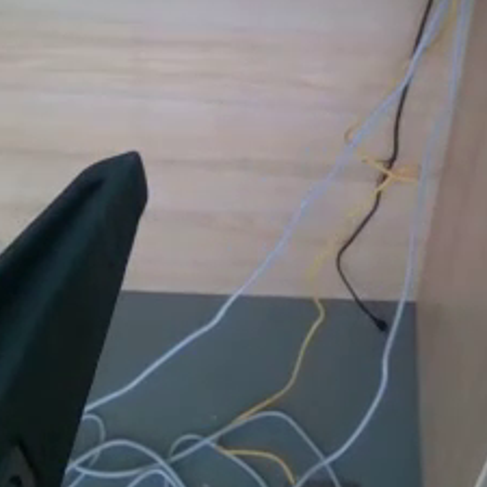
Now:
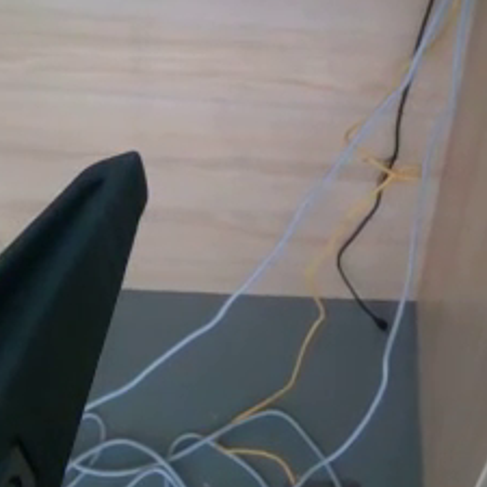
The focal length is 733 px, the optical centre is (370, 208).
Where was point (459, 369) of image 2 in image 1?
[459, 369]
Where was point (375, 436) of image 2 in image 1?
[375, 436]
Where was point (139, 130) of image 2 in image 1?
[139, 132]
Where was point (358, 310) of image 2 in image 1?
[357, 311]
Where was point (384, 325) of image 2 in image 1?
[383, 326]
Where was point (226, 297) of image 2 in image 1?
[225, 298]
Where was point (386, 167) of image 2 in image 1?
[385, 168]
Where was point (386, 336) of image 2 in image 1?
[385, 337]
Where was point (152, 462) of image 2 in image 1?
[152, 462]
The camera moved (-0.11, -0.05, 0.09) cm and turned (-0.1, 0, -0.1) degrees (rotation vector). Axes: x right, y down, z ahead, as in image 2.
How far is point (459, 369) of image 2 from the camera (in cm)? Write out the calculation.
In image 1: (459, 369)
Lens distortion: small
Without the rotation = (459, 369) rotated by (0.1, 0, 0.1) degrees = (459, 368)
Shift in y = 368 − 369 = -1 px, too small to triangulate
Depth ≈ 81.5 cm
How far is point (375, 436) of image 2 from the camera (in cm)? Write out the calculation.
In image 1: (375, 436)
Lens distortion: small
Without the rotation = (375, 436) rotated by (0.1, 0, 0.1) degrees = (375, 435)
Shift in y = 435 − 436 = -1 px, too small to triangulate
Depth ≈ 109.8 cm
